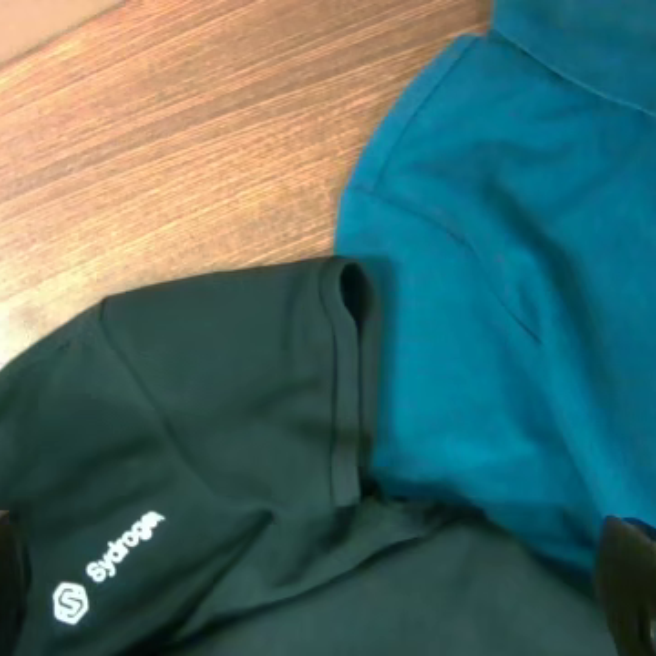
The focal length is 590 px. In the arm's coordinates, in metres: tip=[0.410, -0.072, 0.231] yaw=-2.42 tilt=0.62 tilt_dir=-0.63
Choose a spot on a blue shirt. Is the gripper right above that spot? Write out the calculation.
Blue shirt: at (627, 203)
Where the gripper would land: (392, 463)
Gap right in the image ~ 0.130 m
Gap up in the image ~ 0.142 m
Image right, in the arm's axes = (cos(yaw), sin(yaw)) = (cos(-2.42), sin(-2.42)) = (-0.751, -0.661)
Image up, in the arm's axes = (-sin(yaw), cos(yaw)) = (0.661, -0.751)
Move = gap right * image right + gap up * image up = 0.130 * (-0.751, -0.661) + 0.142 * (0.661, -0.751) = (-0.004, -0.193) m
Target = tip + move = (0.410, -0.072) + (-0.004, -0.193) = (0.406, -0.265) m
Length of the move = sqrt((-0.004)**2 + (-0.193)**2) = 0.193 m
Lined up (within 0.02 m)? 0.193 >= 0.02, so no
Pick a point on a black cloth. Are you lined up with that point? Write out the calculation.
Black cloth: at (161, 438)
Where the gripper would land: (392, 463)
Gap right in the image ~ -0.138 m
Gap up in the image ~ 0.012 m
Image right, in the arm's axes = (cos(yaw), sin(yaw)) = (cos(-2.42), sin(-2.42)) = (-0.751, -0.661)
Image up, in the arm's axes = (-sin(yaw), cos(yaw)) = (0.661, -0.751)
Move = gap right * image right + gap up * image up = -0.138 * (-0.751, -0.661) + 0.012 * (0.661, -0.751) = (0.112, 0.082) m
Target = tip + move = (0.410, -0.072) + (0.112, 0.082) = (0.522, 0.010) m
Length of the move = sqrt(0.112**2 + 0.082**2) = 0.139 m
Lined up (within 0.02 m)? 0.139 >= 0.02, so no
